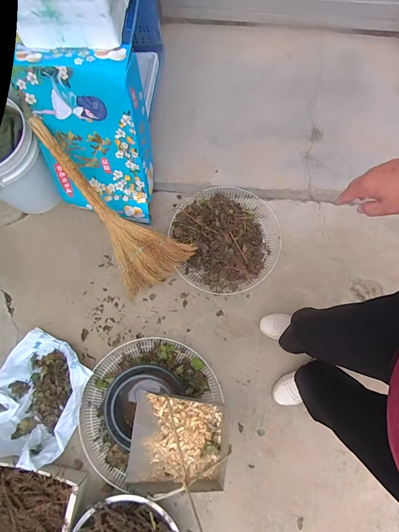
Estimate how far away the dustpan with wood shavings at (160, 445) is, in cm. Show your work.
Opposite edges: (130, 445), (230, 445)
Physical span ≈ 27.7 cm
Apparent span = 230 - 130 = 100 px
Focal length ≈ 320 px
Distance from the camera = focal length · physical span / apparent span = 320 · 27.7 / 100 = 88.6 cm
